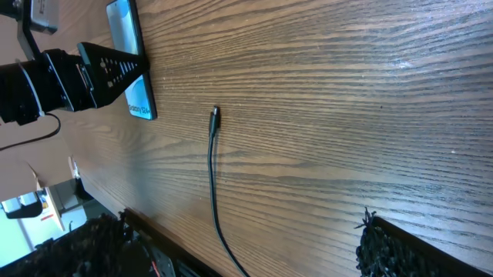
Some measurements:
- Is the gap between the fingertips and the phone smaller than 70 centimeters?
1: Yes
2: No
- 1
